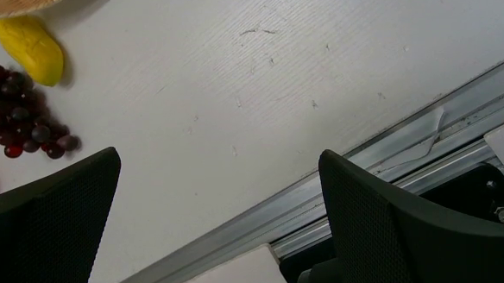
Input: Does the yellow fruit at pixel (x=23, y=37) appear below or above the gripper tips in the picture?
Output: above
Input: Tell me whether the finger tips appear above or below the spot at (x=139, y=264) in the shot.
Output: above
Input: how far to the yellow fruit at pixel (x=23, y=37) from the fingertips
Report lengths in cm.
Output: 36.2 cm
